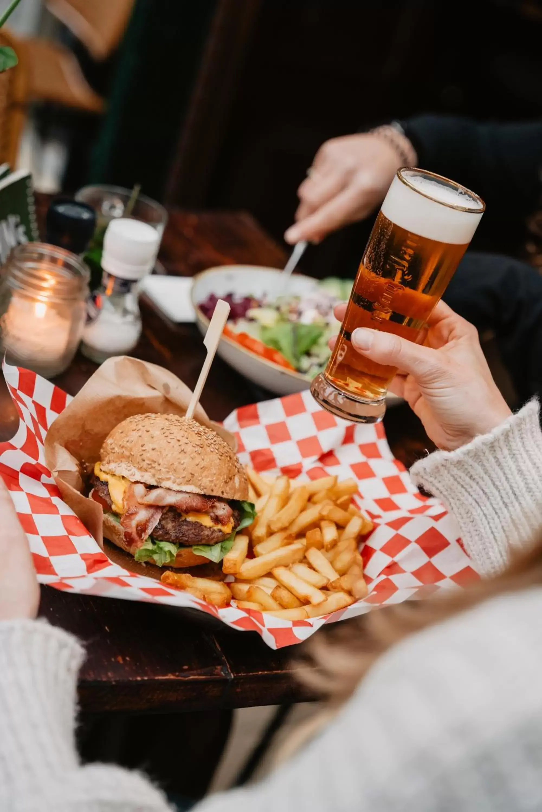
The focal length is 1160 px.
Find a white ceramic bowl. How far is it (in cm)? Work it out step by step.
Location: (258, 289)
Edges: (219, 268), (298, 391)
Size in pixels = √((298 − 219)² + (391 − 268)²) = 146 px
Physical size ≈ 13.2 cm
Depth = focal length × physical size ÷ size in pixels = 1160 × 13.2 ÷ 146 = 104.9 cm
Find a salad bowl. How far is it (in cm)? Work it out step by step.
Location: (264, 313)
Edges: (194, 276), (399, 399)
Size in pixels = √((399 − 194)² + (399 − 276)²) = 239 px
Physical size ≈ 21.5 cm
Depth = focal length × physical size ÷ size in pixels = 1160 × 21.5 ÷ 239 = 104.4 cm
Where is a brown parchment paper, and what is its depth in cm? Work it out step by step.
Location: (102, 417)
Edges: (58, 485), (162, 369)
Size in pixels = √((162 − 58)² + (485 − 369)²) = 156 px
Physical size ≈ 10.7 cm
Depth = focal length × physical size ÷ size in pixels = 1160 × 10.7 ÷ 156 = 79.6 cm
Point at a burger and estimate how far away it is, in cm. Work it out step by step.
Location: (170, 490)
Edges: (106, 438), (233, 541)
Size in pixels = √((233 − 106)² + (541 − 438)²) = 164 px
Physical size ≈ 10.5 cm
Depth = focal length × physical size ÷ size in pixels = 1160 × 10.5 ÷ 164 = 74.3 cm
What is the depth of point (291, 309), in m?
1.054
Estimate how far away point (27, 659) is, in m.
0.594
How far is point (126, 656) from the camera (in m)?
0.658
